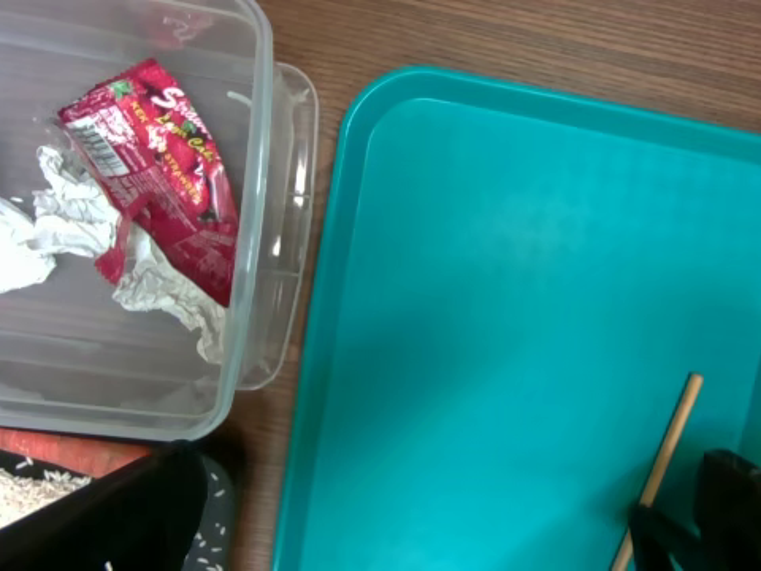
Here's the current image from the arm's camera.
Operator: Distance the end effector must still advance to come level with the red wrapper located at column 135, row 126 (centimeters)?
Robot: It's 20.9cm.
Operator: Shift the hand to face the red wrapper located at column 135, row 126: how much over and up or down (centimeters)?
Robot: 16.7cm to the left and 3.0cm up in the end effector's frame.
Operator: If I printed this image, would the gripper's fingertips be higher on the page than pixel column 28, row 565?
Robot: Yes.
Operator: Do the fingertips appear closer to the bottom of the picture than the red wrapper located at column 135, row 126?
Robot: Yes.
